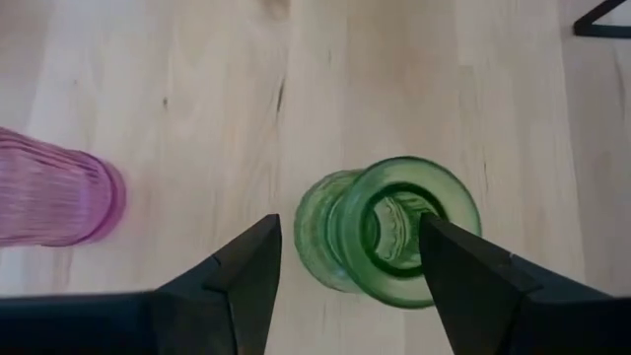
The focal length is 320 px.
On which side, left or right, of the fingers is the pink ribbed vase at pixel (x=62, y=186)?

left

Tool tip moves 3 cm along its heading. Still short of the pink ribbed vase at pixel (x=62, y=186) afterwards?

yes

